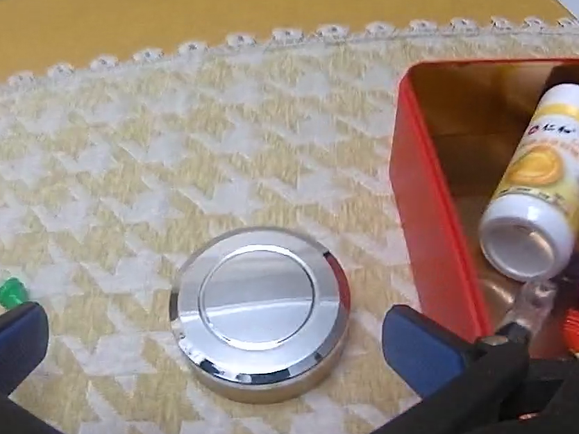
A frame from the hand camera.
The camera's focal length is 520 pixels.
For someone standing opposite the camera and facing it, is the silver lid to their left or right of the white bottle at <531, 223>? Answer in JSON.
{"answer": "right"}
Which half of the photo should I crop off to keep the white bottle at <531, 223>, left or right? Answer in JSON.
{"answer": "left"}
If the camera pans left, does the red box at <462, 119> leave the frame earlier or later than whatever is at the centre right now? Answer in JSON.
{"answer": "earlier"}
